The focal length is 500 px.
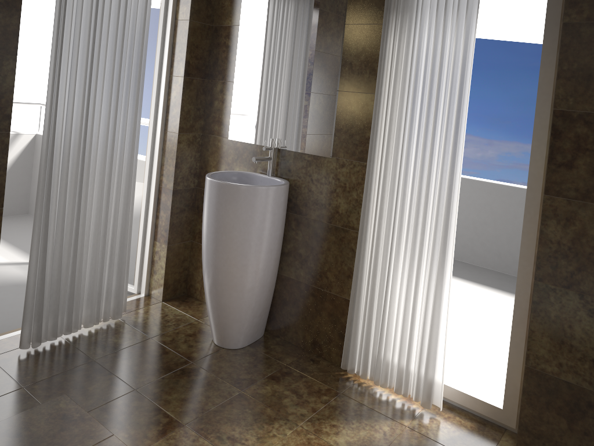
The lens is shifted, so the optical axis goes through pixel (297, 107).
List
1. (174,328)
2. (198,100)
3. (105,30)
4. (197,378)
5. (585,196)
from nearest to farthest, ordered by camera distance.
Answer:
(585,196) → (197,378) → (105,30) → (174,328) → (198,100)

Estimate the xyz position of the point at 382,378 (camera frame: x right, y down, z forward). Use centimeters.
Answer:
(41, 130, 240)

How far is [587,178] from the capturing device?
1981mm

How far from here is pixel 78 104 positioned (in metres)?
2.55

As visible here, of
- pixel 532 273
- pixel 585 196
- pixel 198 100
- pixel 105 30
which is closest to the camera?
pixel 585 196

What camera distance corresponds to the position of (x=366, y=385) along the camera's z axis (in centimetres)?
246

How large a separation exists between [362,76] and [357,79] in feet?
0.11

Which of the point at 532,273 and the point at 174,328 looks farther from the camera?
the point at 174,328

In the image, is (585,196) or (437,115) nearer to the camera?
(585,196)

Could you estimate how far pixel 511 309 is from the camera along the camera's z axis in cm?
372

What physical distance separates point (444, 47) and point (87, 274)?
2200 millimetres

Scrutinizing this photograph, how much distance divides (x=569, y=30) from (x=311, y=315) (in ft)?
6.24

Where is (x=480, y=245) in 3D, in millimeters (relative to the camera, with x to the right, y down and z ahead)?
(1721, 1295, 4715)

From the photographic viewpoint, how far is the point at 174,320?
293 centimetres

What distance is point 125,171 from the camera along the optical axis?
112 inches

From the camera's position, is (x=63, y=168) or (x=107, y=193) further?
(x=107, y=193)

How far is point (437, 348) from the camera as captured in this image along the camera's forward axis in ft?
7.44

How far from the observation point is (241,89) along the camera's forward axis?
10.2 feet

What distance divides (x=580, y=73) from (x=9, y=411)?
8.73 feet

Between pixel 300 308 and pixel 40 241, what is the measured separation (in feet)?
4.56

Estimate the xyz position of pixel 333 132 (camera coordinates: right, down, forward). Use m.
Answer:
(0.20, 0.13, 2.70)

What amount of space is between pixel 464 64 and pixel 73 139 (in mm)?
1963

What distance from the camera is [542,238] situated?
207 cm
